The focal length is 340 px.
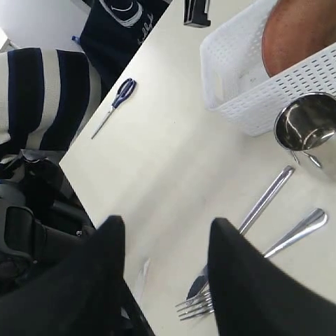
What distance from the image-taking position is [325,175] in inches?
14.79

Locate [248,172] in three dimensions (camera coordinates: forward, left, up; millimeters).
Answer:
(463, -107, -6)

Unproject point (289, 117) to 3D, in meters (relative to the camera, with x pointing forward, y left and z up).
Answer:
(0.367, -0.128, 0.053)

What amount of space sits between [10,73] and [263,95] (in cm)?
97.7

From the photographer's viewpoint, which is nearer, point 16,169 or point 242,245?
point 242,245

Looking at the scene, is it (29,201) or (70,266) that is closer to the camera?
(70,266)

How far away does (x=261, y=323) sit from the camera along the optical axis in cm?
6.5

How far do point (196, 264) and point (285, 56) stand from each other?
300 millimetres

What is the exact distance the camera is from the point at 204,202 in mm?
491

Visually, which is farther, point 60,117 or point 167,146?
point 60,117

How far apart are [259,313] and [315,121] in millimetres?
345

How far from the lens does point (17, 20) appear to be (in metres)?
2.727

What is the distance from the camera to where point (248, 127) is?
1.518 ft

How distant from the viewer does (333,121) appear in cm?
36.3

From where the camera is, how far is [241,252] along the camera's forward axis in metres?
0.092

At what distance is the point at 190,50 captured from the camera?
2.292 feet

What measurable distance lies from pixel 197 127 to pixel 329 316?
0.520 meters

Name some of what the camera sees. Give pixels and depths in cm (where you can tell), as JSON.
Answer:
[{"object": "striped cloth", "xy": [20, 98], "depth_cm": 113.1}, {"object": "basket", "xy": [237, 91]}]
